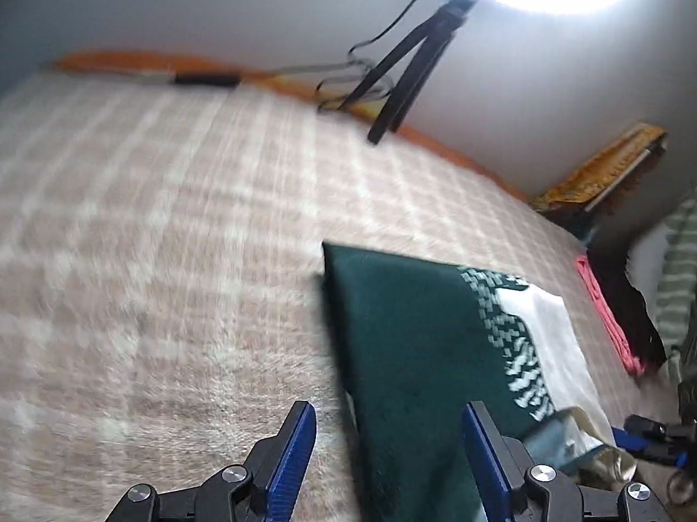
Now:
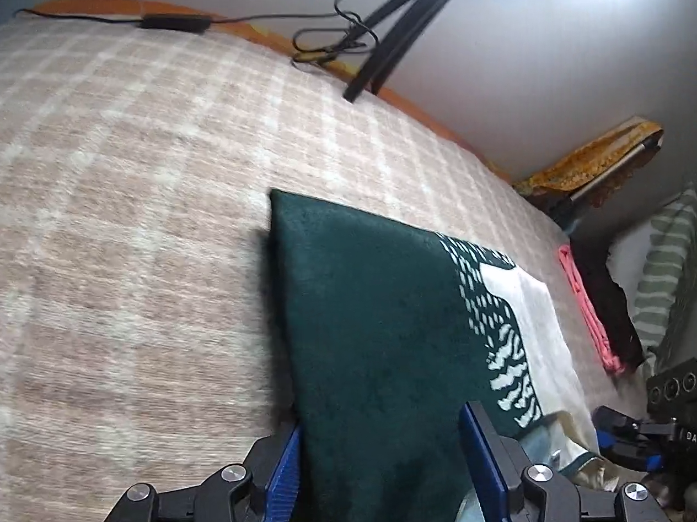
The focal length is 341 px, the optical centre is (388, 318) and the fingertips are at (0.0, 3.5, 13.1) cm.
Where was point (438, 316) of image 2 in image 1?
[461, 335]
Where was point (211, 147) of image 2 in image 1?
[266, 204]
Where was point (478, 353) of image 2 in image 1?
[497, 363]
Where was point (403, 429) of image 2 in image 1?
[433, 428]
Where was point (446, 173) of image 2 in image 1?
[465, 202]
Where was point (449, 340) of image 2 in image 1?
[471, 354]
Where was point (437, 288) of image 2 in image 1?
[460, 312]
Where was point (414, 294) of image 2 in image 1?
[440, 319]
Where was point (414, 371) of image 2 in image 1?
[442, 380]
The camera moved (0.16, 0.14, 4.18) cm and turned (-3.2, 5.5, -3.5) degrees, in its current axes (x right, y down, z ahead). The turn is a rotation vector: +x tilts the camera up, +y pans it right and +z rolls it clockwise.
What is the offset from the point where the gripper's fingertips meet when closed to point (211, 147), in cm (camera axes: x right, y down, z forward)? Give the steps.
Match in image 1: (266, 204)
Lens distortion: too large to triangulate
Depth: about 14.4 cm
Right of the camera: about -9.3 cm
Down from the camera: about -9.0 cm
From the fingertips = (right, down, depth) - fingertips = (-9.3, -9.0, 14.4) - (0.0, 3.5, 13.1) = (-9.3, -12.5, 1.3) cm
Between the fingers? no
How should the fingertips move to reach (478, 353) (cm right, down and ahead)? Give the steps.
Match in image 1: (497, 363)
Lens distortion: too large to triangulate
Depth: about 15.5 cm
Right of the camera = (x - centre x) * depth / focal length = (478 - 388) * 15.5 / 341 = 4.1 cm
Down from the camera = (y - centre y) * depth / focal length = (353 - 318) * 15.5 / 341 = 1.6 cm
From the fingertips = (right, down, depth) - fingertips = (4.1, 1.6, 15.5) - (0.0, 3.5, 13.1) = (4.1, -1.9, 2.4) cm
Between the fingers? no
